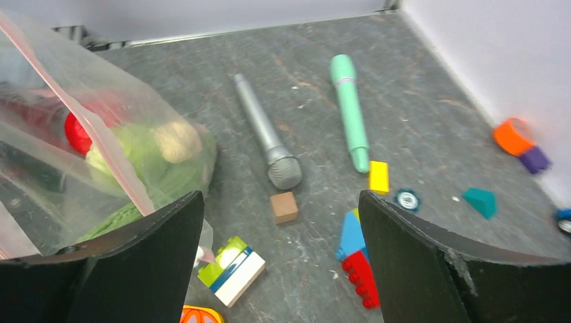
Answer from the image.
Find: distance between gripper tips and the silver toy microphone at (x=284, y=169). 24.7 centimetres away.
